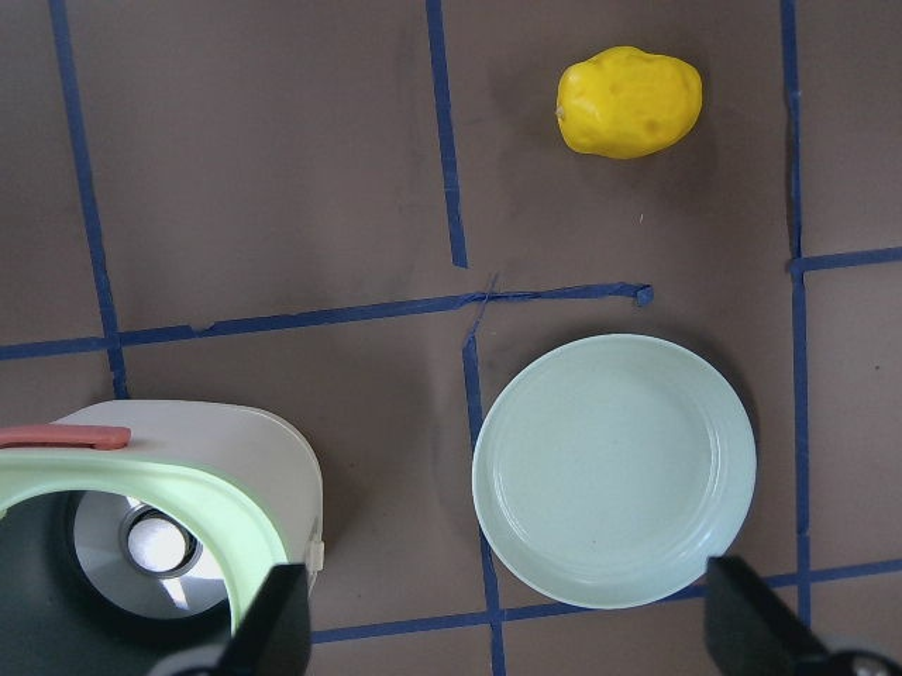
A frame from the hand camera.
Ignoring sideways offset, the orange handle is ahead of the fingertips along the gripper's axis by 15.8 centimetres.
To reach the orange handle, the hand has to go left.
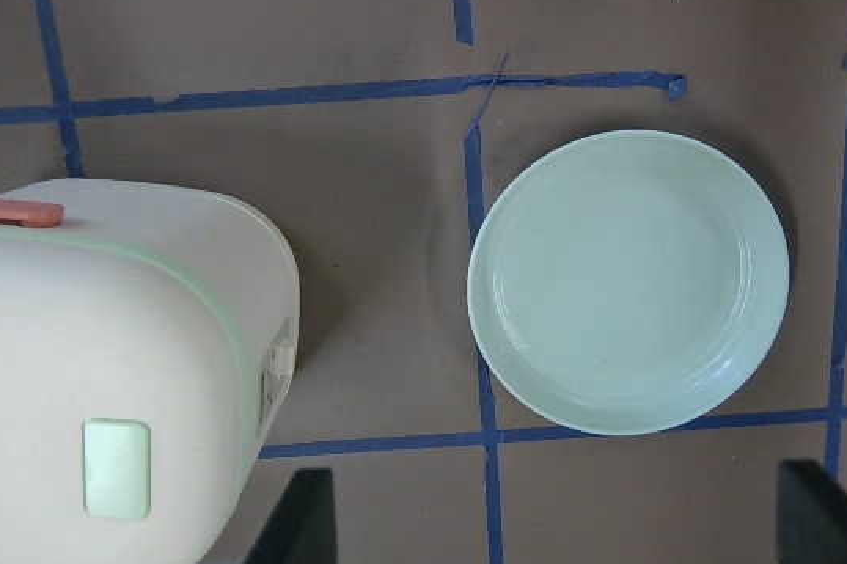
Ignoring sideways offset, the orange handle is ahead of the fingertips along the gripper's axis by 15.7 centimetres.
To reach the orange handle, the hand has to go left.
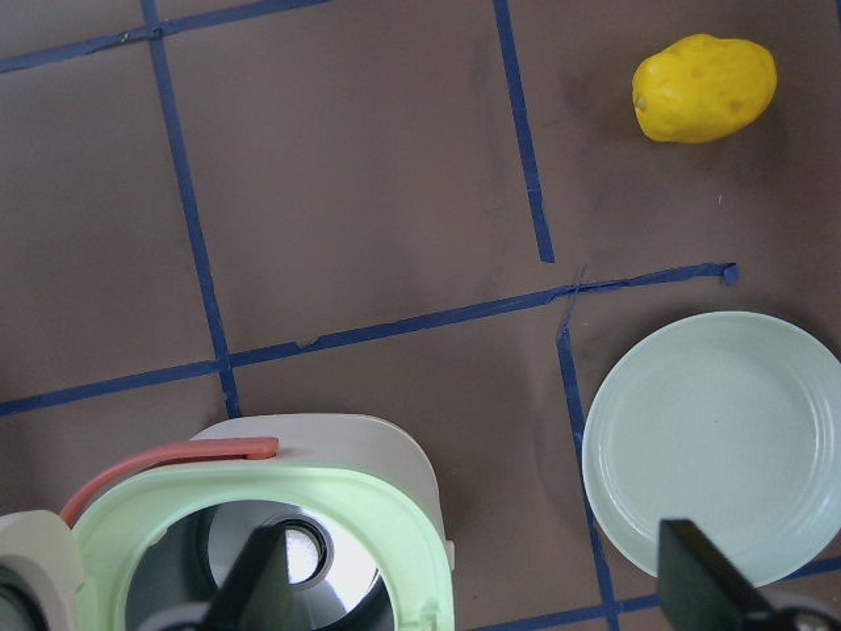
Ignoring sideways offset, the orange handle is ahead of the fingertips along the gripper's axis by 14.2 centimetres.
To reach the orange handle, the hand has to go left.
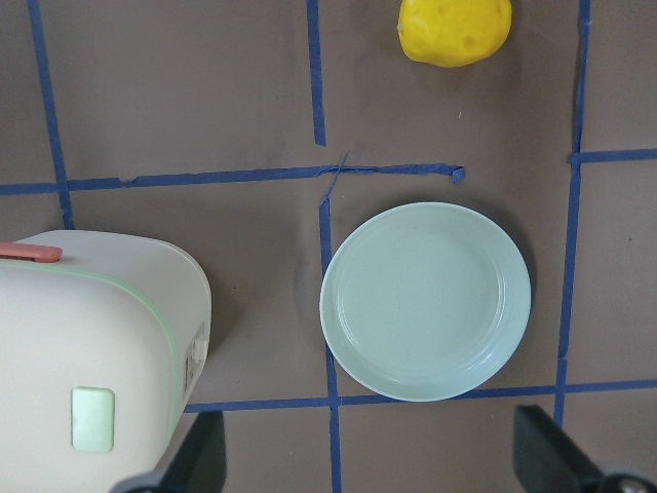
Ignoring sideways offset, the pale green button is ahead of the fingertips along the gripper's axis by 12.9 centimetres.
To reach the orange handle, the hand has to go left.
